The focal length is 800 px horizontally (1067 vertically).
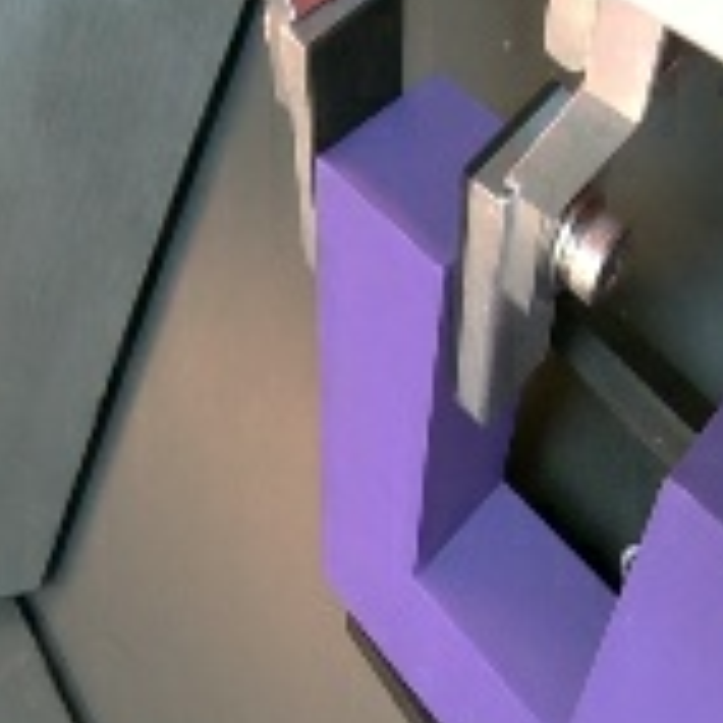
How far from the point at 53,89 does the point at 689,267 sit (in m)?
0.22

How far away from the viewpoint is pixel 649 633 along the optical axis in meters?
0.12

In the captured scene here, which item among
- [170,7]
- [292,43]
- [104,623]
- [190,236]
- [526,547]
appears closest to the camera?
[292,43]

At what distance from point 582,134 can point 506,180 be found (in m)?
0.01

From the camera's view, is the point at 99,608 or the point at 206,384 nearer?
the point at 206,384

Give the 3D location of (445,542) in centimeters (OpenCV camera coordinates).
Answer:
(1.8, 2.9, 16.5)

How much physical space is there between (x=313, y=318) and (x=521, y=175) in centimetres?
16.1

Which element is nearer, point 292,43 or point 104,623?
point 292,43

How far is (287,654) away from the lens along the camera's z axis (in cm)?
26.5

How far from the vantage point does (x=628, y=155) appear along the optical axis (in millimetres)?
205

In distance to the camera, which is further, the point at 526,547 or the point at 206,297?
the point at 206,297

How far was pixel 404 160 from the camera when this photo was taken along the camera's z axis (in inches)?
5.41

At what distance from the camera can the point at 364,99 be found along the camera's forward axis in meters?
0.14

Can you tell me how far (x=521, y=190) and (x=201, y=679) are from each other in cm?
22.6

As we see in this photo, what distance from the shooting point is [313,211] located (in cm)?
14.6

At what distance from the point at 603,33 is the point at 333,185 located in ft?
0.17

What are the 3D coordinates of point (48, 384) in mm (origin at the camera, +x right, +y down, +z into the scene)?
(-125, 7, 319)

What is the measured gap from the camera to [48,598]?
0.35m

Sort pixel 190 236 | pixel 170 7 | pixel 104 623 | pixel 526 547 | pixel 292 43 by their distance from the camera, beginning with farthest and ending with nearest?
1. pixel 104 623
2. pixel 190 236
3. pixel 170 7
4. pixel 526 547
5. pixel 292 43

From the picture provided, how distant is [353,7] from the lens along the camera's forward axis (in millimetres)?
132

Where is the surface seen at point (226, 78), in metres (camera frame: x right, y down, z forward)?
(-0.049, -0.076, 0.297)

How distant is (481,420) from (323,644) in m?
0.14

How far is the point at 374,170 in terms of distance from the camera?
0.14 m
